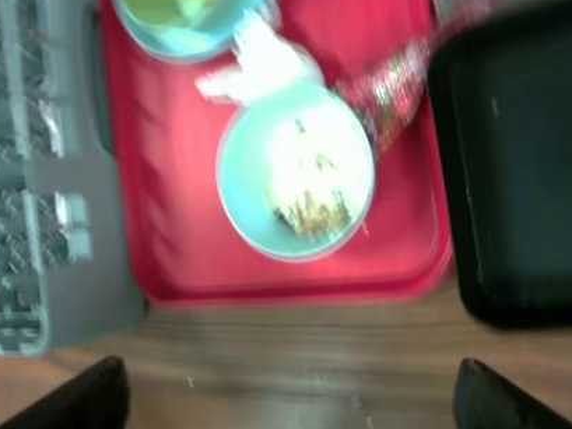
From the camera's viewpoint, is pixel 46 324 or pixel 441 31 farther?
pixel 46 324

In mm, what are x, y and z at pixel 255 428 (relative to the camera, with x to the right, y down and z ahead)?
(-26, 187, 396)

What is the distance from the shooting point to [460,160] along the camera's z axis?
30.3 cm

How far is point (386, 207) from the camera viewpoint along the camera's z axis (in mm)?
331

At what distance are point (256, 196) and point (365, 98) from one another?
0.111 metres

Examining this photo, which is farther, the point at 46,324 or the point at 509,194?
the point at 46,324

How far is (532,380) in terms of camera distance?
293 mm

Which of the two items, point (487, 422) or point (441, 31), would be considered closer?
point (487, 422)

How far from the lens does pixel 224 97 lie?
38.7cm

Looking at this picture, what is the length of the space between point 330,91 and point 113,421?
300mm

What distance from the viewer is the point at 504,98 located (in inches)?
11.47

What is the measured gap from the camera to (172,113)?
0.419 metres

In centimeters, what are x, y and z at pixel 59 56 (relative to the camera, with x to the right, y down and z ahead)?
(-19.9, -13.9, 39.9)

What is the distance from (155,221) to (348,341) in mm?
213

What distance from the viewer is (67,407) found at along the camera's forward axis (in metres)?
0.068

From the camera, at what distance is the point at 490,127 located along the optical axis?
0.296m

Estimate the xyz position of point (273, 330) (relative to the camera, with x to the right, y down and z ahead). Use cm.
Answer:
(-1.0, 9.8, 38.3)

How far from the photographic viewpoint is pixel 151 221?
43.7 cm

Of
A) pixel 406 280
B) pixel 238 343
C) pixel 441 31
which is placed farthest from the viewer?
pixel 238 343

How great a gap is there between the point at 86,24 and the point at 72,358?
13.80 inches

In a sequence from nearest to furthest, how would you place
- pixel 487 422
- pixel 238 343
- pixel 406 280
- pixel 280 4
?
pixel 487 422 → pixel 406 280 → pixel 280 4 → pixel 238 343

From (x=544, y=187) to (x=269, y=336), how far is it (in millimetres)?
237

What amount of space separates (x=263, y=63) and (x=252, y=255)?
0.509 ft
